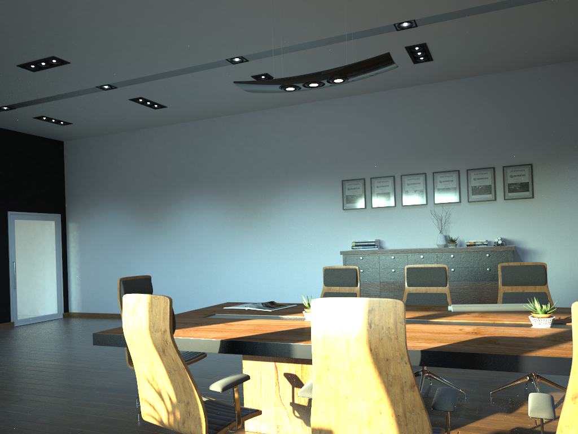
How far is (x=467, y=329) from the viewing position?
3052 mm

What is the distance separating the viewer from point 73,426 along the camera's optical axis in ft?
12.8

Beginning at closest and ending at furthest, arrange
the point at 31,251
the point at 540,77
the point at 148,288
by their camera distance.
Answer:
the point at 148,288, the point at 540,77, the point at 31,251

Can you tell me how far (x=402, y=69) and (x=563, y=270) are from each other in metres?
3.53

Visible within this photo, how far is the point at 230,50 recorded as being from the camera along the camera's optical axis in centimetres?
602

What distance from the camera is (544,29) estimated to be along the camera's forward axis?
5.72 metres

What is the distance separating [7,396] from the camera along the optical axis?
478 cm

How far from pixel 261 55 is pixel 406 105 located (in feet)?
8.62

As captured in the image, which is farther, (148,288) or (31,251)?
(31,251)

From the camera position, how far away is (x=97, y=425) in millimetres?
3894

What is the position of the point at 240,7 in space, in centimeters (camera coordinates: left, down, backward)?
(48, -230, -494)

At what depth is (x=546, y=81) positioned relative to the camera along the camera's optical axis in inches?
273

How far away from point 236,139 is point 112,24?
12.6ft

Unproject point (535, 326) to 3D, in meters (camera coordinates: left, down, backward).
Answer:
(-1.51, 0.53, -3.07)

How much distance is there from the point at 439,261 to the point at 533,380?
2877 mm

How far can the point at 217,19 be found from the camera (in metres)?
5.19

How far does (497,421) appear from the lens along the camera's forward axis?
12.0ft

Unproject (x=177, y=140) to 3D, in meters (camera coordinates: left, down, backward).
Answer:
(2.10, -1.87, -9.43)

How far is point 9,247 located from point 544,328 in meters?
9.29

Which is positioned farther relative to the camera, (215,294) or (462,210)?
(215,294)

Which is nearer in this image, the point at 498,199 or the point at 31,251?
the point at 498,199

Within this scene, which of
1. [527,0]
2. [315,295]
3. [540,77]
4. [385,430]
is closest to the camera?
[385,430]

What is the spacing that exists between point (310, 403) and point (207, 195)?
20.5 ft
